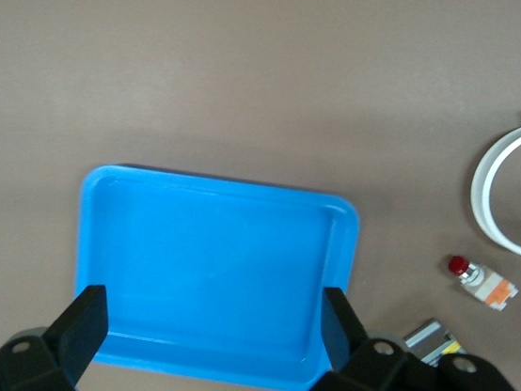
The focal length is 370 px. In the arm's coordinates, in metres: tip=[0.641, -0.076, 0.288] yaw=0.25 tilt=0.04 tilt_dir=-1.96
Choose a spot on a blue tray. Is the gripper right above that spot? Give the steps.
Blue tray: at (213, 268)
Going straight down, the gripper lands at: (234, 194)
Offset right in the image ≈ -0.029 m
Offset up in the image ≈ -0.103 m
Image right, in the arm's axes = (cos(yaw), sin(yaw)) = (cos(0.25), sin(0.25)) = (0.969, 0.247)
Image up, in the arm's axes = (-sin(yaw), cos(yaw)) = (-0.247, 0.969)
Move = offset right · image right + offset up · image up = -0.029 · (0.969, 0.247) + (-0.103) · (-0.247, 0.969) = (-0.003, -0.107) m
Goal = tip + move = (0.641, -0.076) + (-0.003, -0.107) = (0.638, -0.183) m
Distance to move = √((-0.003)² + (-0.107)²) = 0.107 m
Lined up (within 0.02 m)? 0.107 ≥ 0.02, so no
